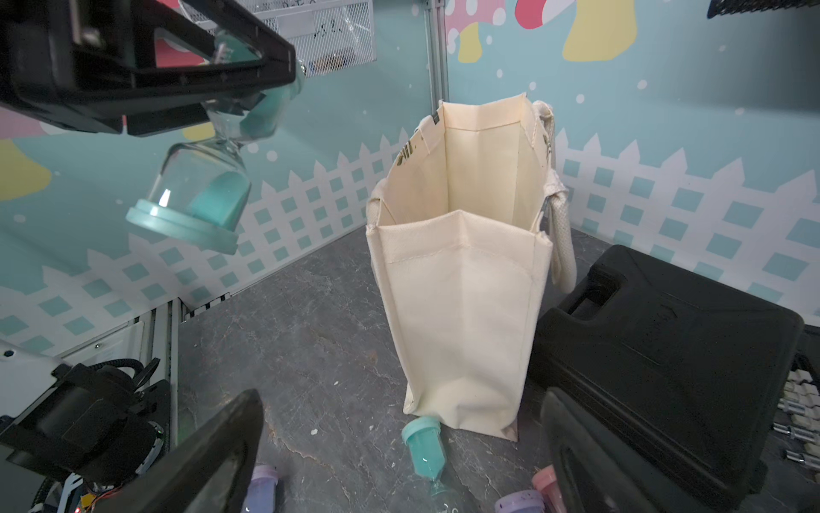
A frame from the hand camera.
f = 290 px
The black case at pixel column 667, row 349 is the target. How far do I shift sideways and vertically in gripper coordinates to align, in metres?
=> right by 0.274m, down by 0.134m
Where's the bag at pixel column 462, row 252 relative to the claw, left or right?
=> right
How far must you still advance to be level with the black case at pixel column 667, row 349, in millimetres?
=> about 163mm
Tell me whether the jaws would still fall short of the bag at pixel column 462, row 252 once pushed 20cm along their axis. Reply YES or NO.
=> NO
